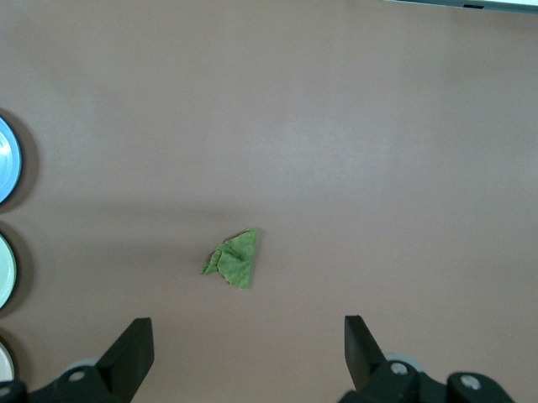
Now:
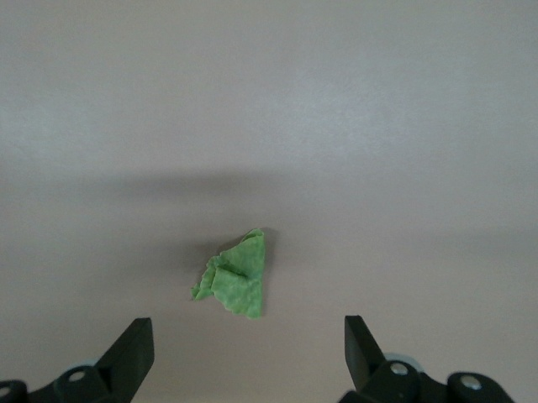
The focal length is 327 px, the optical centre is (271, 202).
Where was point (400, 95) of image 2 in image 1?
[349, 149]
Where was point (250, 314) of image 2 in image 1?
[241, 286]
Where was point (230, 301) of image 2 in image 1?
[229, 275]
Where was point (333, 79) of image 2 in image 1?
[308, 135]
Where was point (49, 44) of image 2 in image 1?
[128, 95]
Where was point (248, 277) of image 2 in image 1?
[243, 259]
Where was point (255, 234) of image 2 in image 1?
[250, 230]
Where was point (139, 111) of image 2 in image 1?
[182, 143]
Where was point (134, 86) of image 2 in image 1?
[180, 127]
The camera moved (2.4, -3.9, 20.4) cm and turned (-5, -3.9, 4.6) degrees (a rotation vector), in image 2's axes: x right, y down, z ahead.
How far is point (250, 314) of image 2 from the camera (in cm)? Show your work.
In image 1: (241, 286)
Lens distortion: small
Corrected for the turn = (241, 286) rotated by (5, 3.9, -4.6) degrees = (269, 257)
Disparity in y = 257 - 314 = -57 px
Pixels from centre = 257 - 202 = 55 px
Depth = (focal length × move down - pixels from centre × move ahead) / disparity = (327 × (-3.9) - 55 × 20.4) / (-57) = (-1275.3 - 1122) / (-57) = -2397.3 / (-57) = 42.1 cm
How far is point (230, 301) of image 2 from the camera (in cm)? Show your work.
In image 1: (229, 275)
Lens distortion: small
Corrected for the turn = (229, 275) rotated by (5, 3.9, -4.6) degrees = (257, 247)
Disparity in y = 247 - 301 = -54 px
Pixels from centre = 247 - 202 = 45 px
Depth = (focal length × move down - pixels from centre × move ahead) / disparity = (327 × (-3.9) - 45 × 20.4) / (-54) = (-1275.3 - 918) / (-54) = -2193.3 / (-54) = 40.6 cm
